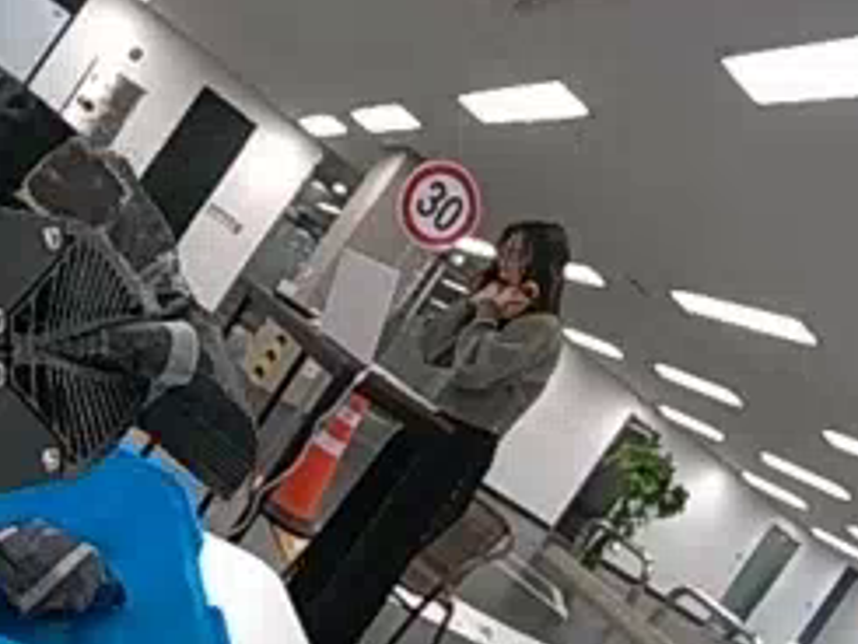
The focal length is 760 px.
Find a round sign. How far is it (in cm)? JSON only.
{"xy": [439, 204], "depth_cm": 380.5}
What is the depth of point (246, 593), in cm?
75.0
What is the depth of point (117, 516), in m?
0.64
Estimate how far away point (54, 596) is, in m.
0.49
